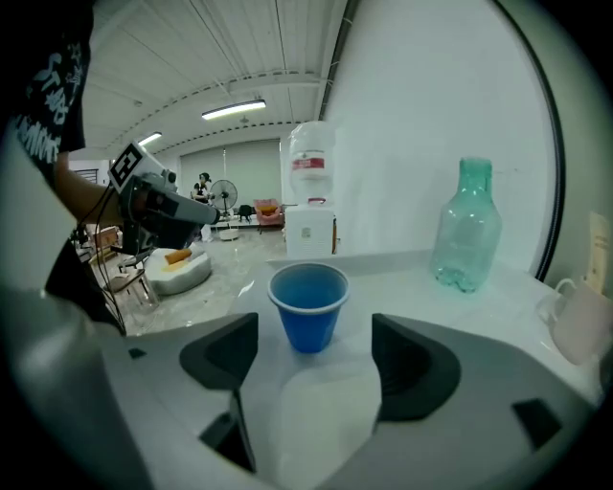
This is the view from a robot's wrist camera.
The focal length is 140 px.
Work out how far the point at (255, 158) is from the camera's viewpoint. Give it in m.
Around 3.552 metres.
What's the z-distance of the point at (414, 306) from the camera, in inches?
Close to 7.2 inches.
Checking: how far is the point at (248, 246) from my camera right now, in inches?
106.0 inches.
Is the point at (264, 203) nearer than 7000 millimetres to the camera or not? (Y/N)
Y
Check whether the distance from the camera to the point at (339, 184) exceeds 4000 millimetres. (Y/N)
N
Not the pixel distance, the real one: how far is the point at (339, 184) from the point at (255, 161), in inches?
The distance is about 123.1 inches.
